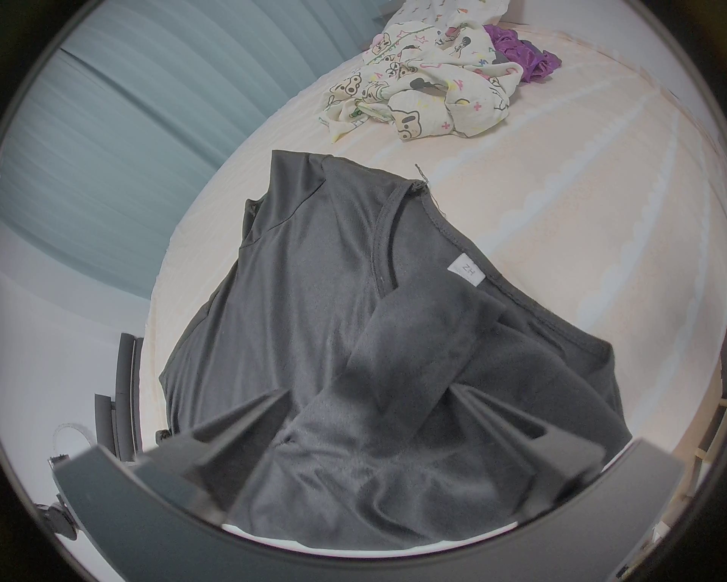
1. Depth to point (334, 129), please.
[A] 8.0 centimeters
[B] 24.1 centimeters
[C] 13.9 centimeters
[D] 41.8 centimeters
B
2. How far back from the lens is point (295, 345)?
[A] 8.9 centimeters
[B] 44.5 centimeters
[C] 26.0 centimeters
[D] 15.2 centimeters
D
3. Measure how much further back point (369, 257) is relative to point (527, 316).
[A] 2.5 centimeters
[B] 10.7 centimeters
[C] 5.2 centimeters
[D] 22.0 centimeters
C
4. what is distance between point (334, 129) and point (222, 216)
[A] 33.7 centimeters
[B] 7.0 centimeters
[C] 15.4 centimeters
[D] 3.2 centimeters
A
